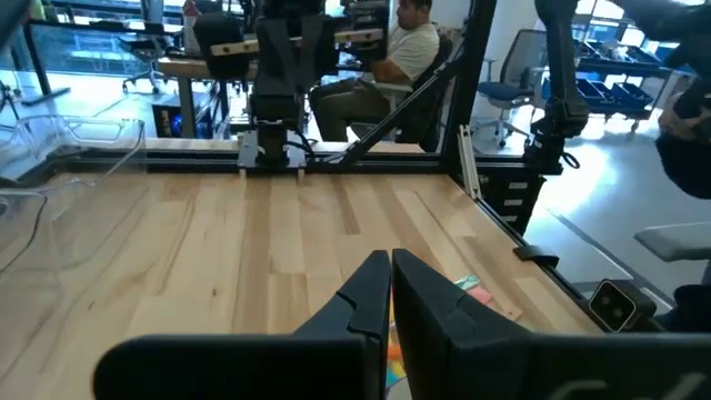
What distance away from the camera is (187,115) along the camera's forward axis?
6.039 ft

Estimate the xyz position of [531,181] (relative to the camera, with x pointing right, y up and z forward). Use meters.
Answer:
(0.389, 0.049, 0.801)

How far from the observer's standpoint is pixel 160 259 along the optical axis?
436 millimetres

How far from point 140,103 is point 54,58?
1.067 m

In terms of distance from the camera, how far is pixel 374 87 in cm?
209.6

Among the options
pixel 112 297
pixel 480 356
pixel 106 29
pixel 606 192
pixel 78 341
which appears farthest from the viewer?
pixel 106 29

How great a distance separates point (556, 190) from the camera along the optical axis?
2.884 metres

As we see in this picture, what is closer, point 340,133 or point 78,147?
point 78,147

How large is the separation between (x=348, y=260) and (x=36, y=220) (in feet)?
1.055

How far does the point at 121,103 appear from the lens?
11.631ft

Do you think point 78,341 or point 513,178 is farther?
point 513,178

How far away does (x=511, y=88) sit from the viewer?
3527mm

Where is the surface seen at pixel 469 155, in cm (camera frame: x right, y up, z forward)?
(21.7, 9.4, 69.8)

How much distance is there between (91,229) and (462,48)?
2.128 ft

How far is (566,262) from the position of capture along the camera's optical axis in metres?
1.985

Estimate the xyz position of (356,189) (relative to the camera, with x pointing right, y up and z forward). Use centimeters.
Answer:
(-0.3, 2.6, 65.8)

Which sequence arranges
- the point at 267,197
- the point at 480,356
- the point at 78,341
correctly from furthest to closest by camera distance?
the point at 267,197 > the point at 78,341 > the point at 480,356

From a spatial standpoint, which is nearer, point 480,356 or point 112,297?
point 480,356

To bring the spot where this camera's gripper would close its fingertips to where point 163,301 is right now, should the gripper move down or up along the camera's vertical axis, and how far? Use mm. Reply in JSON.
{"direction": "down", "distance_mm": 84}

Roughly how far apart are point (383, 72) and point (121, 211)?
5.815 feet

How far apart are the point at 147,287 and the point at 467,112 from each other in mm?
605

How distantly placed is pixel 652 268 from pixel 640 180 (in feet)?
5.274

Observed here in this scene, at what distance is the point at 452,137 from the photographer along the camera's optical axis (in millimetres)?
721

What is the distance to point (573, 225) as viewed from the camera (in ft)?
7.841

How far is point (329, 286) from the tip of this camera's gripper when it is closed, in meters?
0.327

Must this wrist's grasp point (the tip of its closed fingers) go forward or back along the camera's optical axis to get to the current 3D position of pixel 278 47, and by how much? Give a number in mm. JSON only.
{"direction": "forward", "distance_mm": 216}

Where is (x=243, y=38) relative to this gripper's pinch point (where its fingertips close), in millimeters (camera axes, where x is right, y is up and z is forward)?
(-123, 183, 245)
